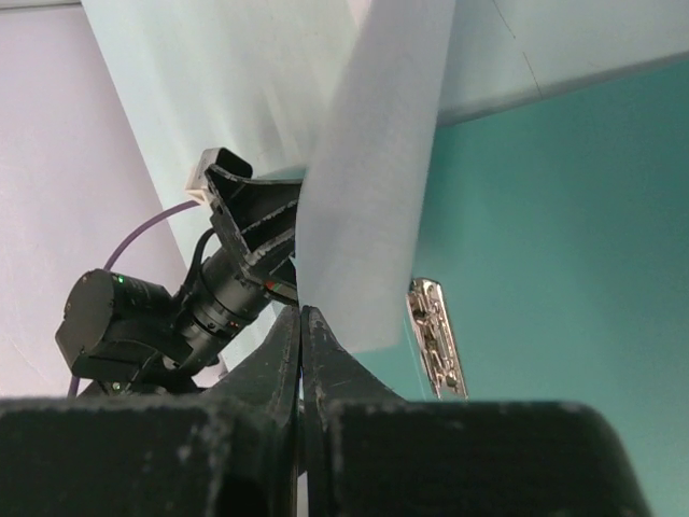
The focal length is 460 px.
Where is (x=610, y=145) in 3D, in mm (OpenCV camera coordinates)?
(130, -55, 239)

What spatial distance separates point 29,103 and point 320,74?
601mm

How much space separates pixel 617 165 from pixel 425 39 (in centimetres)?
11.8

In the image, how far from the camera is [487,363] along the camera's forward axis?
35.2cm

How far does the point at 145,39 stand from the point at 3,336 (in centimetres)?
48.9

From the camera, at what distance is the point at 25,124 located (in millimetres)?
702

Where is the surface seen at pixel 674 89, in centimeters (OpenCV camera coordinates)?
(14.2, -7.3, 21.3)

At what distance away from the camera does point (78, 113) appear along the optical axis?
2.466 feet

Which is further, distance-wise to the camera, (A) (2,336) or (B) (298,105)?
(A) (2,336)

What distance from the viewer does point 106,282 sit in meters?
0.29

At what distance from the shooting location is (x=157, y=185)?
77.7 cm

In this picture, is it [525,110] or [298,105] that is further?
[298,105]

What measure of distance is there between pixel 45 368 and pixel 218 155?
56.7cm

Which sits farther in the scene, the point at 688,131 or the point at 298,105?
the point at 298,105

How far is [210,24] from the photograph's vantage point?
466 millimetres

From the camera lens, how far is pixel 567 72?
0.24 meters

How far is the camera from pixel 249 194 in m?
0.31
